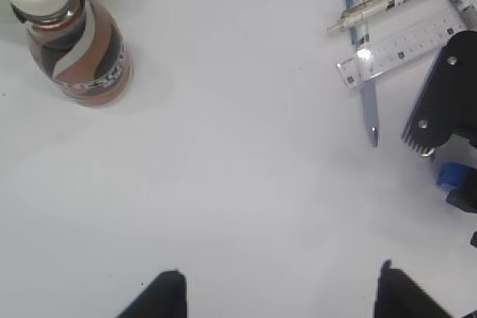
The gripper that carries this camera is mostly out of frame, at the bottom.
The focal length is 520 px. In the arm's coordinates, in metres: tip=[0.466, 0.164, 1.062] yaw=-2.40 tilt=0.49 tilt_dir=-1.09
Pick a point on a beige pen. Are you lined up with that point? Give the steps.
Beige pen: pixel (360, 13)
Going straight down, the gripper lands at: (225, 248)
Offset right in the image ≈ 0.107 m
Offset up in the image ≈ 0.192 m
Image right, in the arm's axes = (cos(yaw), sin(yaw)) = (cos(-2.40), sin(-2.40)) = (-0.737, -0.675)
Image up, in the arm's axes = (-sin(yaw), cos(yaw)) = (0.675, -0.737)
Move = offset right × image right + offset up × image up = 0.107 × (-0.737, -0.675) + 0.192 × (0.675, -0.737) = (0.051, -0.214) m
Target = tip + move = (0.466, 0.164) + (0.051, -0.214) = (0.517, -0.050) m
Distance to move = √(0.051² + (-0.214)²) = 0.220 m
Lined up (within 0.02 m)? 0.220 ≥ 0.02, so no
